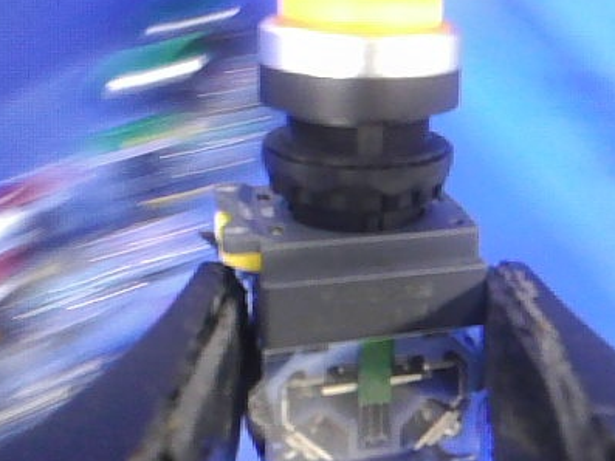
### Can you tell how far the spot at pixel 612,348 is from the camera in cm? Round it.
9

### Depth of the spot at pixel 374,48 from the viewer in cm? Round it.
9

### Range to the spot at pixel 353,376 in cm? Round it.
11

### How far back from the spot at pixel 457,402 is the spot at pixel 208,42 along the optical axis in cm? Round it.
24

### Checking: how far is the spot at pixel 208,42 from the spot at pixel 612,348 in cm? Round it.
29

